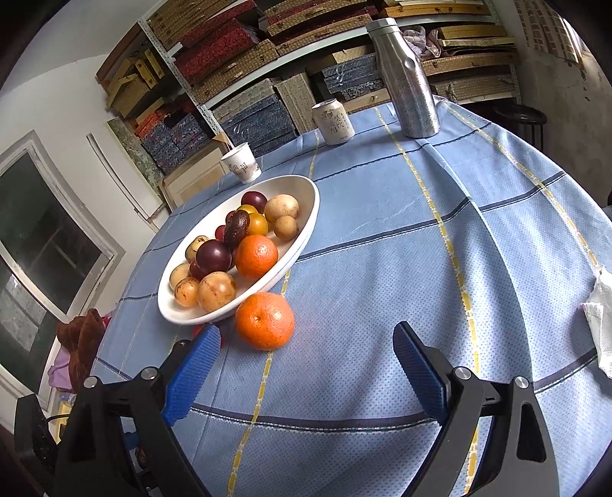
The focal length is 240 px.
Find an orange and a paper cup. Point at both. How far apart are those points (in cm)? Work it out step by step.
Orange: at (264, 318), depth ≈ 16.8 cm
Paper cup: at (239, 159), depth ≈ 47.4 cm
Difference across the image ≈ 29.2 cm
Depth difference = 47.4 - 16.8 = 30.6 cm
Distance = √(difference across the image² + depth difference²) = √(29.2² + 30.6²) = 42.3 cm
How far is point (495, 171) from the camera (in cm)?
19.1
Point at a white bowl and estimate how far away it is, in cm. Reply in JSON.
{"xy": [300, 187], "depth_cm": 30.1}
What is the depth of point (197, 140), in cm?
129.5
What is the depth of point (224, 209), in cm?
38.2
